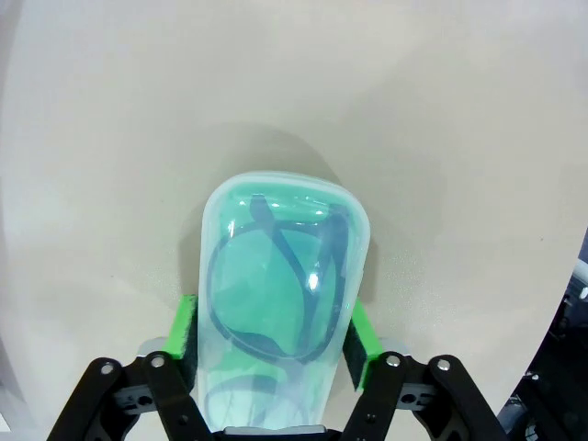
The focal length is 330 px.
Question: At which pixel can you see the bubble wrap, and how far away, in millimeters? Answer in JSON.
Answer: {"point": null, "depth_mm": null}

Question: Tell me the distance from the camera to the spot at (x=428, y=308). Use millimeters. Answer in JSON.
Answer: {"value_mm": 154}

Question: How far does the camera sit from the mint green case, in millimeters? Answer in JSON.
Answer: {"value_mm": 113}

Question: I need the actual distance from the spot at (x=457, y=181) to the spot at (x=112, y=98), not the on-screen one. Use millimeters. Answer in JSON.
Answer: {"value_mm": 157}

